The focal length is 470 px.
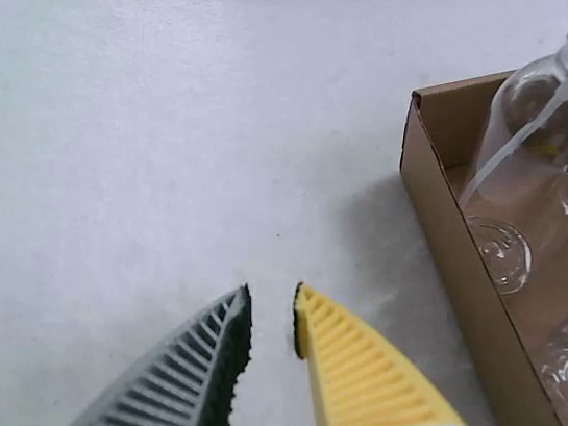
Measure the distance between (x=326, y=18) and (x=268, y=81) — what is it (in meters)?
0.06

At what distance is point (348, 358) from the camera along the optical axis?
0.331 feet

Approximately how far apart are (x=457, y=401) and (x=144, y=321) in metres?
0.13

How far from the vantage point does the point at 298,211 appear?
22.0cm

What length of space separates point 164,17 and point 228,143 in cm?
12.1

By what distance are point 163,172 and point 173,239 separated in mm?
40

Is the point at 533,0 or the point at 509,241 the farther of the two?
the point at 533,0

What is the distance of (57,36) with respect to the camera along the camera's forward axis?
0.30 m

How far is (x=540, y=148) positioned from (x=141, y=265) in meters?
0.16

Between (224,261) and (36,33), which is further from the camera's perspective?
(36,33)

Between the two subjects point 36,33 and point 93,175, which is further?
point 36,33

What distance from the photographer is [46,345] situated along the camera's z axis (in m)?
0.19

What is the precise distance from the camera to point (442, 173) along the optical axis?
172 mm

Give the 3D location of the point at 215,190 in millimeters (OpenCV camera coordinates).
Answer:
(-34, -11, 230)

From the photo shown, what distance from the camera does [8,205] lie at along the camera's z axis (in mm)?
234

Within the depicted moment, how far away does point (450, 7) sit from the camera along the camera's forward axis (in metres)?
0.29

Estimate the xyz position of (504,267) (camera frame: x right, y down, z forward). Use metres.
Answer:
(0.091, 0.022, 0.196)

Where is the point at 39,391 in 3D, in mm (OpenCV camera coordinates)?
(-96, 70, 184)

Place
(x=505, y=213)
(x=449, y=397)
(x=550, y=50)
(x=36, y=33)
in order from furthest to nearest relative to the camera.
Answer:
(x=36, y=33) > (x=550, y=50) > (x=505, y=213) > (x=449, y=397)

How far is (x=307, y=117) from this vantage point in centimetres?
25.1

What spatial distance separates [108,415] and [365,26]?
0.27 metres

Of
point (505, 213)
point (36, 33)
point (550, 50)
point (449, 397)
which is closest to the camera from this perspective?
point (449, 397)

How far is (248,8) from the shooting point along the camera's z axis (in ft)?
1.00
